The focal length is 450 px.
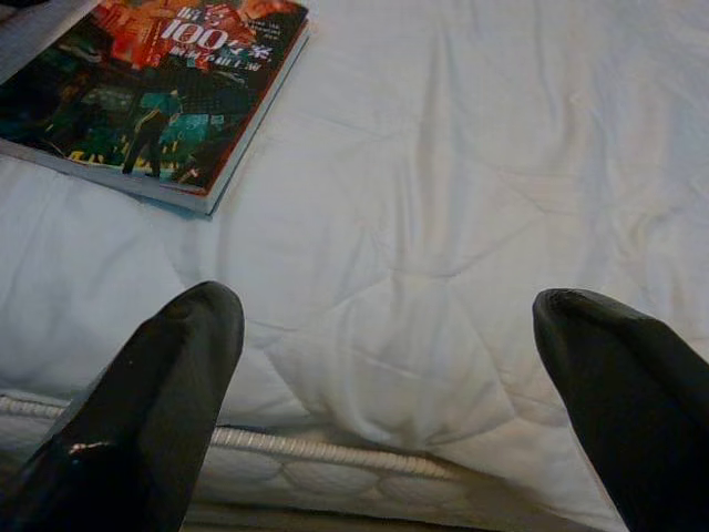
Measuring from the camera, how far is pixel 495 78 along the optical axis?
0.36 meters

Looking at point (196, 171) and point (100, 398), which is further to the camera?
point (196, 171)

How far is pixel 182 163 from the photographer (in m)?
0.25

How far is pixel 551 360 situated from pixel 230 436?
21.3 cm

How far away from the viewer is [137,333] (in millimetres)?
74

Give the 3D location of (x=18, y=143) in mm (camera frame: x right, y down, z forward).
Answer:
(-182, -65, 241)

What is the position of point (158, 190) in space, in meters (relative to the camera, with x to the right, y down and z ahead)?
(-0.107, -0.040, 0.244)

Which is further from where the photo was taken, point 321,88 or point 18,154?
point 321,88

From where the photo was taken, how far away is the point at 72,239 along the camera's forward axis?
231 mm

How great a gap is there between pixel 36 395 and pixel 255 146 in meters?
0.18

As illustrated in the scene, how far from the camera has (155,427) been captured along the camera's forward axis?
2.40 inches

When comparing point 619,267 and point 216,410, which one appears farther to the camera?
point 619,267

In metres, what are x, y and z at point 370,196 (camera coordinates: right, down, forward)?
(0.010, -0.040, 0.270)

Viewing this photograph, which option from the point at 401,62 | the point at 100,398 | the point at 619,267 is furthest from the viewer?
the point at 401,62

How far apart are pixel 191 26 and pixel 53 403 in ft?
0.83

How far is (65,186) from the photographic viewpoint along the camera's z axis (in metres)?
0.24

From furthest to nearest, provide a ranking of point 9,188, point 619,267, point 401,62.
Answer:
point 401,62, point 619,267, point 9,188

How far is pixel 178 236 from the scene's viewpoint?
0.791 feet

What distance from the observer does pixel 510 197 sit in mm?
288

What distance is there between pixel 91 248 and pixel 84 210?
0.02 meters

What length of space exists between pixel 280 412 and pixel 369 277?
0.09m

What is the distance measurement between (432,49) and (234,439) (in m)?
0.33

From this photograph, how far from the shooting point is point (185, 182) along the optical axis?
0.24 meters
